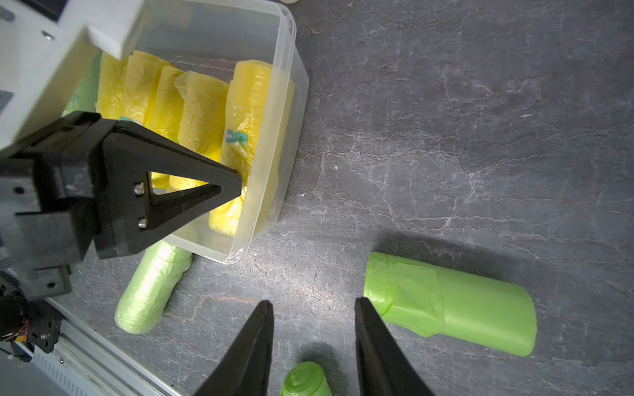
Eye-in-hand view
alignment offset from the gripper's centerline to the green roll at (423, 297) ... Right 9.1 centimetres / down 6.7 centimetres
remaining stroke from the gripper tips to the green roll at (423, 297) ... 6.6 centimetres
